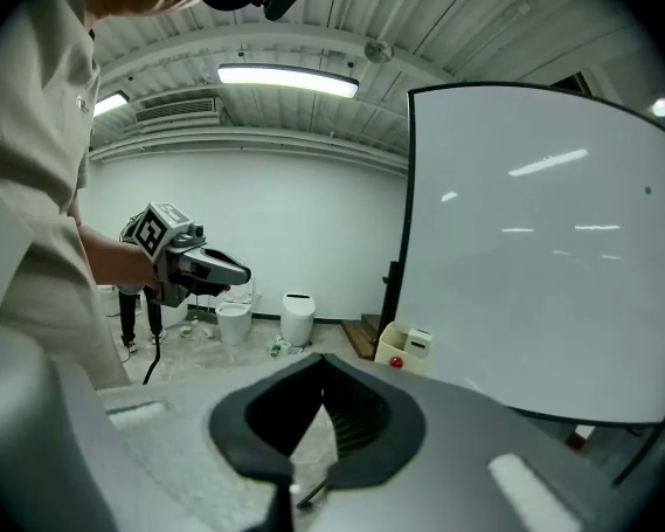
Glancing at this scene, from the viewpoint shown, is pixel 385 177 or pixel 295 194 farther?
pixel 385 177

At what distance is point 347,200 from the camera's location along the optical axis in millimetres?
2558

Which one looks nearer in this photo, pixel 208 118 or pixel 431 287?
pixel 431 287

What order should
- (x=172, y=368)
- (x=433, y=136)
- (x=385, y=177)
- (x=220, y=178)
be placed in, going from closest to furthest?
(x=433, y=136)
(x=172, y=368)
(x=220, y=178)
(x=385, y=177)

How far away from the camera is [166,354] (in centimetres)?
120.2

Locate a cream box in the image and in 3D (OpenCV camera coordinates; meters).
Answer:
[406,346], at (0.170, 0.183, 0.369)

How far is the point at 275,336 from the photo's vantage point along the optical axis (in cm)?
207.6

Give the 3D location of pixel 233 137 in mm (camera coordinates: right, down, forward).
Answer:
(-1265, -1679, 1796)

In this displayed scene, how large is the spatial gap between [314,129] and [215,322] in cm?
305.3

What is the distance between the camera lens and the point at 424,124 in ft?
1.355

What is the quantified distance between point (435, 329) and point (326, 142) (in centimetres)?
235.1

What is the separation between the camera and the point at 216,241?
220.4 centimetres

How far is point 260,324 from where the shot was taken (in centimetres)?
226.8

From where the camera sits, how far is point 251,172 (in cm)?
221.1

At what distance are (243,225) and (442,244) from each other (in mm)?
2455

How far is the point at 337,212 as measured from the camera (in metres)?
2.542

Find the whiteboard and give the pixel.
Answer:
[555,283]

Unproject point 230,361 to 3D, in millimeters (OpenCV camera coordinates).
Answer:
(-979, 935, 1434)

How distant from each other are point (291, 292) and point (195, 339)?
4.420 ft
